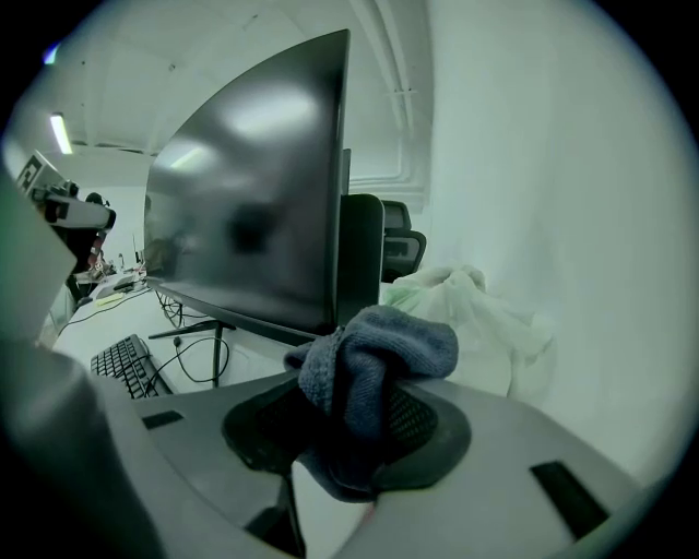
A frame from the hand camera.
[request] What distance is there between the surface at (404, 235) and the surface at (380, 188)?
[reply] 2.40 meters
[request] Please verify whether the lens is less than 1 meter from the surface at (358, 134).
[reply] no
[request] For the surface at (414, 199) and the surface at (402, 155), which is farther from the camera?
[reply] the surface at (414, 199)
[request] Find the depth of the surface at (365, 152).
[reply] 2.60 meters
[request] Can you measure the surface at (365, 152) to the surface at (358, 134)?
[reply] 0.37 meters
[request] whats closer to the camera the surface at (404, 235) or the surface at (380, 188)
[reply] the surface at (404, 235)
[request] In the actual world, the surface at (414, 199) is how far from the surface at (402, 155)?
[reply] 0.80 meters
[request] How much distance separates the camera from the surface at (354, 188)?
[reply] 2.84 meters
